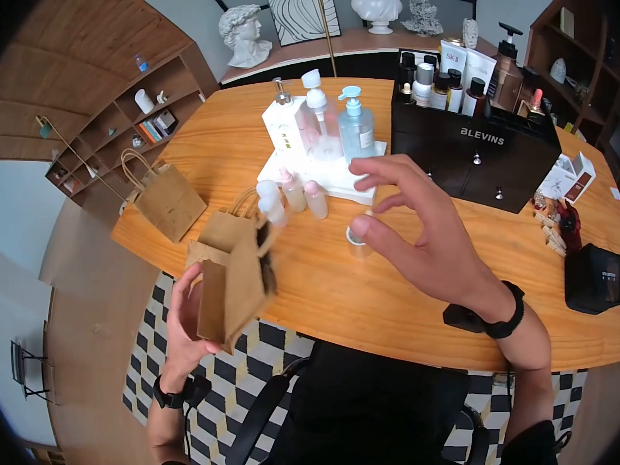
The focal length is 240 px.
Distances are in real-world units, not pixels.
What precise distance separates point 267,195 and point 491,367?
0.488m

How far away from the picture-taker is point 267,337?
3.525ft

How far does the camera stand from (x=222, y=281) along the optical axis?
0.302 metres

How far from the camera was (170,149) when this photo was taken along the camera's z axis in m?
0.741

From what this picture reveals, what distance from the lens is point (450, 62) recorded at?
0.248 m

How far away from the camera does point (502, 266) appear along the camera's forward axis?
314mm

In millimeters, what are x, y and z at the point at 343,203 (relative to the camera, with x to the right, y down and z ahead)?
(64, -54, 443)

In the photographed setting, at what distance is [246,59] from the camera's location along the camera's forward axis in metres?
1.576

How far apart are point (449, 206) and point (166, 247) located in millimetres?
577

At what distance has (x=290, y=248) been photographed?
0.432 m

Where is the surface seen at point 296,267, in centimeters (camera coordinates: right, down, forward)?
(-2.3, 6.2, 41.3)

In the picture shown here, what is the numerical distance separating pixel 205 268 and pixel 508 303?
36.3 centimetres

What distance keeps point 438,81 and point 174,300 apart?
46.6 cm

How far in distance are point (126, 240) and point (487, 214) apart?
0.918 meters

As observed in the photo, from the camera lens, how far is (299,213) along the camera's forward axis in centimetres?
46.7

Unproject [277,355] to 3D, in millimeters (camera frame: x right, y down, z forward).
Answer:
(-159, 592, 1021)

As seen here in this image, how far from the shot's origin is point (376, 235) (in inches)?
6.75

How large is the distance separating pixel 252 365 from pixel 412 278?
1137 millimetres
